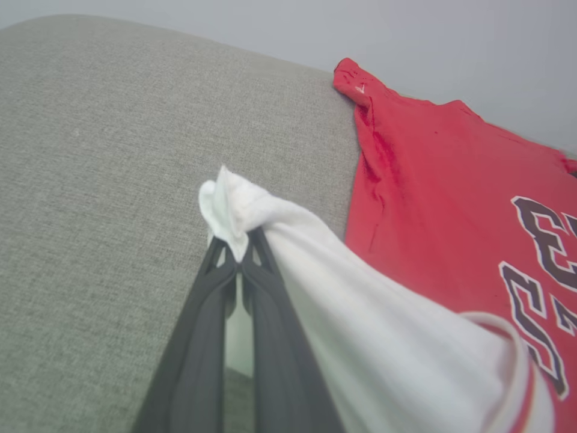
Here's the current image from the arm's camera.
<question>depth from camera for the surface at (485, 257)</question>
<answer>Estimated at 19.7 cm.</answer>
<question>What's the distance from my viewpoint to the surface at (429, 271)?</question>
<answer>The depth is 17.7 cm.</answer>
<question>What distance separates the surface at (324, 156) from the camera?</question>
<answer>About 22.2 cm from the camera.</answer>
